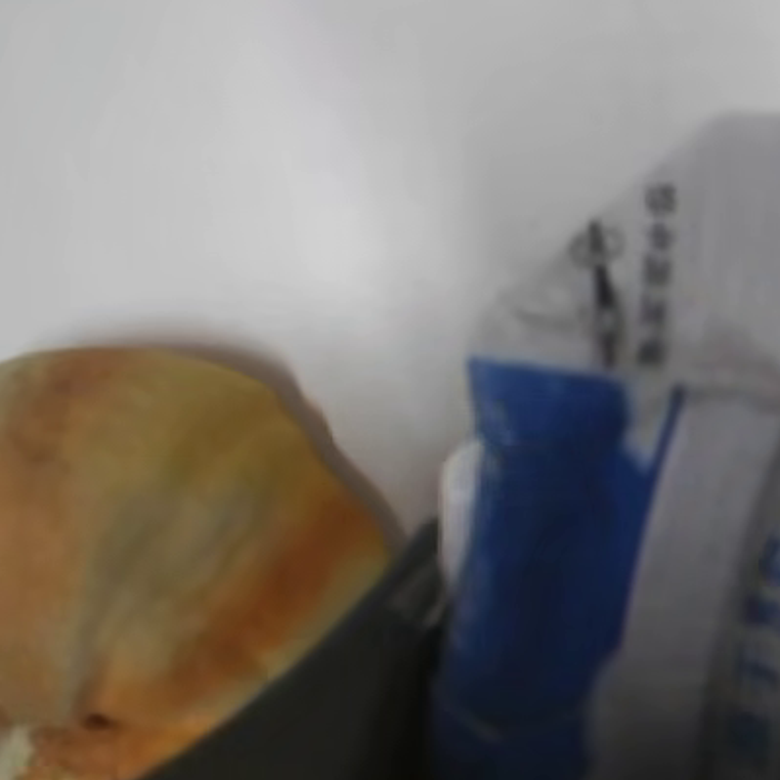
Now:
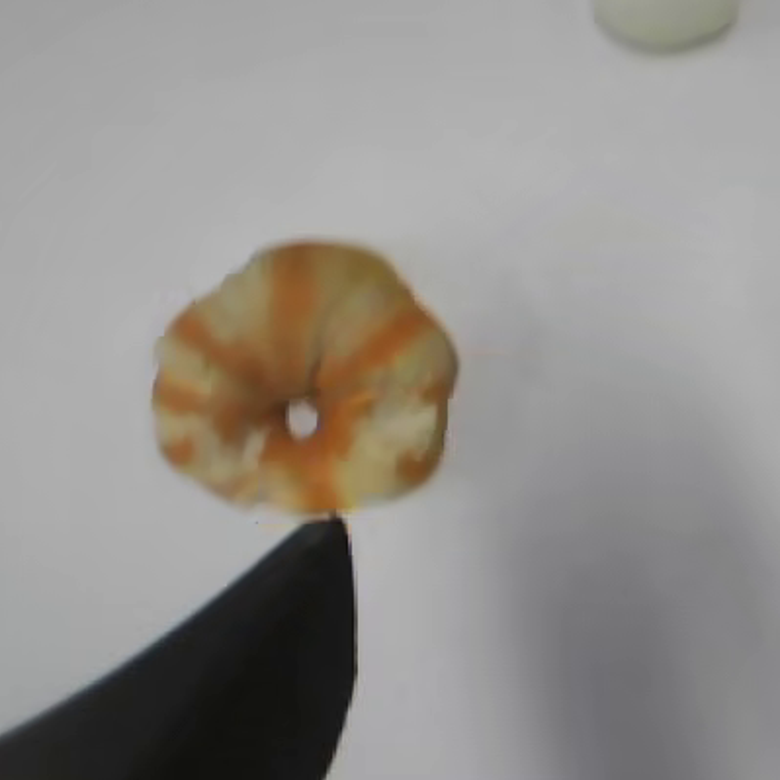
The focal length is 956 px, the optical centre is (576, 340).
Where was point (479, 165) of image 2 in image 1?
[554, 71]
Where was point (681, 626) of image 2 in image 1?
out of view
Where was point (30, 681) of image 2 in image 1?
out of view
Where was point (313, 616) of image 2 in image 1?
on the gripper
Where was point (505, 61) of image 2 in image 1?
out of view
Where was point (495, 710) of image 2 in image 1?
out of view
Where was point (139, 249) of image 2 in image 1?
out of view
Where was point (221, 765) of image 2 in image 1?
on the gripper
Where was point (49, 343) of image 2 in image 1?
out of view
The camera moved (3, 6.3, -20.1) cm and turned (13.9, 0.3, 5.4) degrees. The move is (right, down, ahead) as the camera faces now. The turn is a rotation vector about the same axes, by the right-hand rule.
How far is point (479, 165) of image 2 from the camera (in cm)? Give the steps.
Same point in image 1: (554, 71)
Lens distortion: small
With the camera's turn undone = (554, 71) rotated by (-13.9, -0.3, -5.4) degrees = (536, 313)
Shift in y = 313 - 165 = 148 px
Pixels from centre = 313 - 340 = -27 px
Depth = (focal length * move down - pixels from centre * move ahead) / shift = (956 * 6.3 - (-27) * (-20.1)) / 148 = (6022.8 - 542.7) / 148 = 5480.1 / 148 = 37.0 cm
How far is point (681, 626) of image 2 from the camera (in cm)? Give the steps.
Same point in image 1: out of view, so can't triangulate
Depth ~ 35.7 cm
